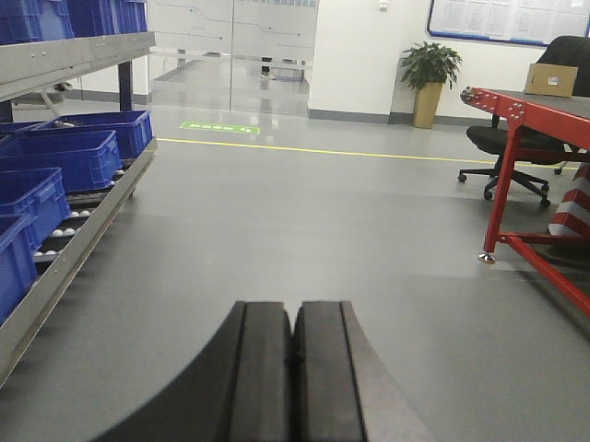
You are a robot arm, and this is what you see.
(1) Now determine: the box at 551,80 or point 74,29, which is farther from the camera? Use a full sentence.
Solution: Of the box at 551,80 and point 74,29, the one with the larger depth is the box at 551,80.
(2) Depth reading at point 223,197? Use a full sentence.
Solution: From the lens, point 223,197 is about 2.75 metres away.
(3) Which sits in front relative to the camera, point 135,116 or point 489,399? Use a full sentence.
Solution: Between point 135,116 and point 489,399, the one closer to the camera is point 489,399.
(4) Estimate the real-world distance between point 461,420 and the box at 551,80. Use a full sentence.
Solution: Point 461,420 and the box at 551,80 are 1.84 metres apart.
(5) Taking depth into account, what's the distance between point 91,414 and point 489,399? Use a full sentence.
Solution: The distance of point 91,414 from point 489,399 is about 1.15 metres.
